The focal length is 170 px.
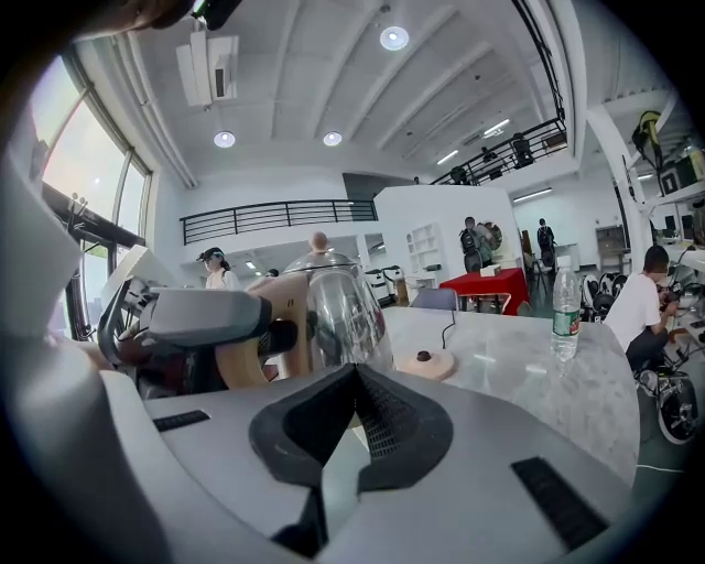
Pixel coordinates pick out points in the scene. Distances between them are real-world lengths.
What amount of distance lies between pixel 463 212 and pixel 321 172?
4407mm

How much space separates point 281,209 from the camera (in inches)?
170.69

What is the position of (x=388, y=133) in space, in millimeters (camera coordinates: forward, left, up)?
(4681, -1182, 5277)

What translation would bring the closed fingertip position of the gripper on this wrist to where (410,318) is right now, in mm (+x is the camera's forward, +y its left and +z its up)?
(738, -300, -139)

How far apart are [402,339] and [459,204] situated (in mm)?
3663

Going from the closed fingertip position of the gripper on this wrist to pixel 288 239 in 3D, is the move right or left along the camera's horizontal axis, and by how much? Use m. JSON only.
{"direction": "left", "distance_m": 1.797}

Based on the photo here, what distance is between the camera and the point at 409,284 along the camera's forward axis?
4.01 m

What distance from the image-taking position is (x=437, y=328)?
616mm

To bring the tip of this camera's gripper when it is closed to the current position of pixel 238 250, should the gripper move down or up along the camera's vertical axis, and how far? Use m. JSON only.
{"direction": "up", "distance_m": 0.882}

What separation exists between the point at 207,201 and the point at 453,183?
753.0 cm

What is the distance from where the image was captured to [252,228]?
4061 millimetres

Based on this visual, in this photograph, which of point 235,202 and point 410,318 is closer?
point 410,318

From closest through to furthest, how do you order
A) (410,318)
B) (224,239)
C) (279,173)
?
(410,318) < (224,239) < (279,173)

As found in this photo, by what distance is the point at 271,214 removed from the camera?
4.25 m

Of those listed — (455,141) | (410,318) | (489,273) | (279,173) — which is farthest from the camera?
(455,141)

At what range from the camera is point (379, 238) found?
19.062ft

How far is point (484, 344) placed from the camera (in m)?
0.40

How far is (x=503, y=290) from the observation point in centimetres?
110.9

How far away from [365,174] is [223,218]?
4.92 metres

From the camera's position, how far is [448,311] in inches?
31.05

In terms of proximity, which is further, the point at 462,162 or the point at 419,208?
the point at 462,162

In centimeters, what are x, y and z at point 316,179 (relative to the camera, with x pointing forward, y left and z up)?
(478.1, 122.9, 333.4)

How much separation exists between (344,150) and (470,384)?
22.848 feet

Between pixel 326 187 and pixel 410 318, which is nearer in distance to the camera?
pixel 410 318

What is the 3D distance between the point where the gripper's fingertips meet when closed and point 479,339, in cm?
52.9

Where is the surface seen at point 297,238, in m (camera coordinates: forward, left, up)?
(4.338, 1.557, 1.206)

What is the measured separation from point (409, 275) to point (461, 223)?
1.82 meters
